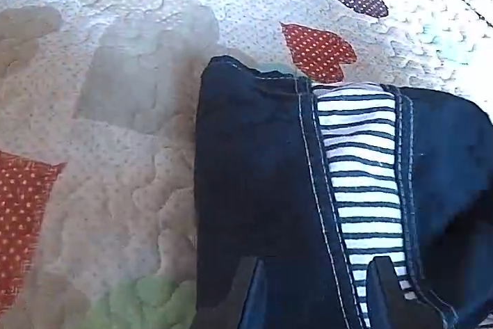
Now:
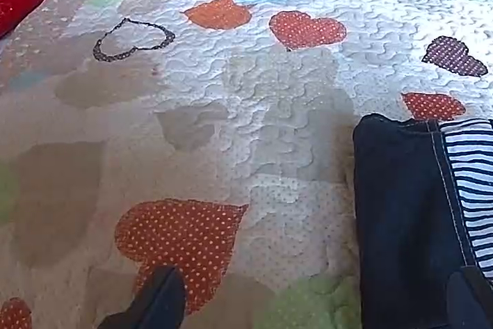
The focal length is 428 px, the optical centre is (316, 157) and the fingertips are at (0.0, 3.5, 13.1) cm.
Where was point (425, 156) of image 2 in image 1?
[288, 127]
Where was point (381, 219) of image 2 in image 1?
[227, 205]
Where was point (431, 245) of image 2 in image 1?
[289, 248]
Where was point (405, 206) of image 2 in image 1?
[258, 192]
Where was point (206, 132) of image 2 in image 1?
[28, 49]
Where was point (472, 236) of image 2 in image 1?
[345, 236]
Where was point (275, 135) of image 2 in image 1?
[112, 62]
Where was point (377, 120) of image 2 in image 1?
[231, 66]
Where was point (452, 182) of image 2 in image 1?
[321, 166]
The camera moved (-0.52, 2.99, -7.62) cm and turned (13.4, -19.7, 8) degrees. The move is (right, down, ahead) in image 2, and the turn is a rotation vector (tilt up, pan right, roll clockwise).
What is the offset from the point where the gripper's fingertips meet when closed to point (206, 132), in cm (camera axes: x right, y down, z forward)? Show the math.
Same point in image 1: (28, 49)
Lens distortion: too large to triangulate
Depth by eye ≈ 33.6 cm
Right of the camera ≈ -8.9 cm
Down from the camera ≈ -2.0 cm
Offset = (right, down, depth) − fingertips = (-8.9, -2.0, 33.6) − (0.0, 3.5, 13.1) = (-8.9, -5.5, 20.5) cm
Is that point where the fingertips would close? no
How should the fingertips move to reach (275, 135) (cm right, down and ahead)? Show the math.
Same point in image 1: (112, 62)
Lens distortion: too large to triangulate
Depth by eye ≈ 33.5 cm
Right of the camera = (x − centre x) × depth ÷ focal length = (275 − 316) × 33.5 ÷ 428 = -3.2 cm
Down from the camera = (y − centre y) × depth ÷ focal length = (135 − 157) × 33.5 ÷ 428 = -1.7 cm
Offset = (right, down, depth) − fingertips = (-3.2, -1.7, 33.5) − (0.0, 3.5, 13.1) = (-3.2, -5.2, 20.4) cm
Is that point where the fingertips would close? no
